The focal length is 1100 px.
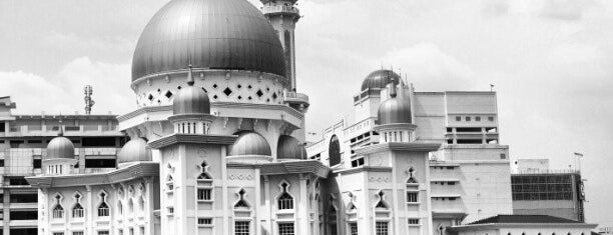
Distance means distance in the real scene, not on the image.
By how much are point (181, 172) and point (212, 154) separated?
297 centimetres

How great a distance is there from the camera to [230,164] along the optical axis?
78.4 meters

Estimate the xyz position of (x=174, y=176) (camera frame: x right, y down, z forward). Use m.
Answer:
(-9.17, 4.12, 76.31)

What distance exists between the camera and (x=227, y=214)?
76875 mm

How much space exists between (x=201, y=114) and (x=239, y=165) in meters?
4.77

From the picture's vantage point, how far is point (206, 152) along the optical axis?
7694 cm

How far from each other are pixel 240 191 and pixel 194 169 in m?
4.10

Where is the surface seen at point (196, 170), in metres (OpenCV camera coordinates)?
(-7.64, 3.70, 76.31)

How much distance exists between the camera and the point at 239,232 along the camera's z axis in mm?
78188

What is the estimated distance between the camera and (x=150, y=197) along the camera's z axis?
7994cm

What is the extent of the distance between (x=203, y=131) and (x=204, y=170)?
281 centimetres

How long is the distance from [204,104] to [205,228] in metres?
8.84

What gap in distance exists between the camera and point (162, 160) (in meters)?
77.9

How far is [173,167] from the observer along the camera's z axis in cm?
7656

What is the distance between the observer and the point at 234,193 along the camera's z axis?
78062 millimetres

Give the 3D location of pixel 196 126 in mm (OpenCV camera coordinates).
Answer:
(-7732, 636, 77250)

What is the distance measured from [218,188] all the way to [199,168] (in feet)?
6.64

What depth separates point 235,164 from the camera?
7862 centimetres
